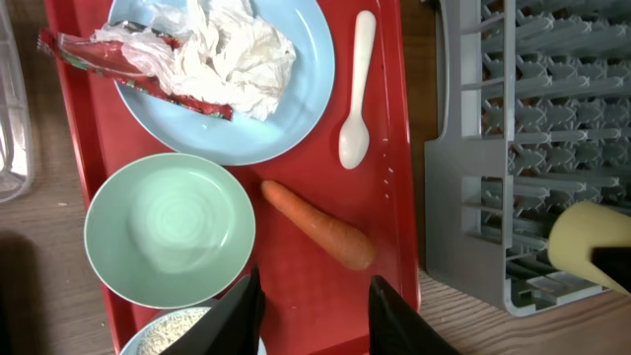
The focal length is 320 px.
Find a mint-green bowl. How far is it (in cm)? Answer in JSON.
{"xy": [170, 231], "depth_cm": 27.9}
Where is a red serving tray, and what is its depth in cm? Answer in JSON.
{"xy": [316, 316], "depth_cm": 33.4}
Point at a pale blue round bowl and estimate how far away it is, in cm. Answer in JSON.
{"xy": [242, 142], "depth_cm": 28.9}
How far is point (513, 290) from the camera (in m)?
0.32
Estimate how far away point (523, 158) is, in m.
0.40
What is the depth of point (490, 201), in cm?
29.8
